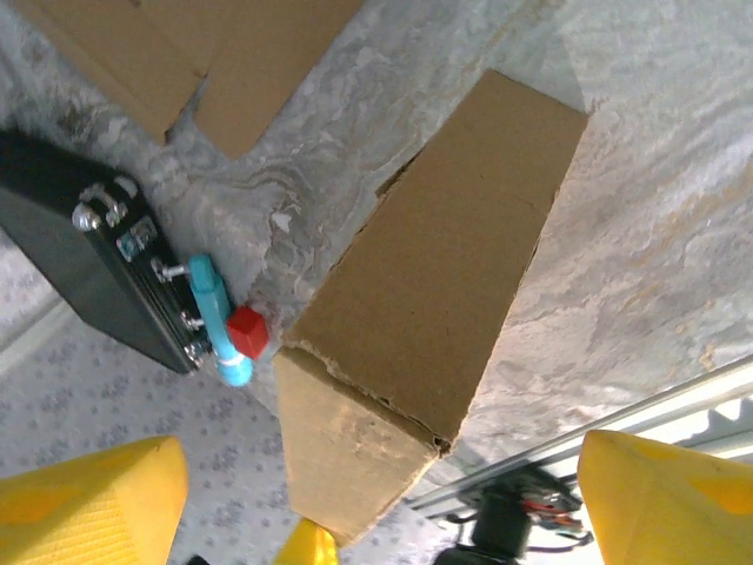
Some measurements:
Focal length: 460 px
[request] What horizontal-and-vertical displacement aligns the gripper with the box at (147, 52)? Answer in a sentence.
[reply] Jog 14.9 cm left and 8.1 cm up.
[request] if the hand moves 52 cm straight ahead, does it still fall short of the black case at (74, 212)
Yes or no?
[reply] No.
[request] Which way is the black case at (74, 212) from the fingertips, left or right, and how far? Tell me briefly.
[reply] Close to 25.9 cm left.
[request] Does the TCP fall short of the cardboard at (380, 364) after 5 cm along its heading? Yes or no?
[reply] No.
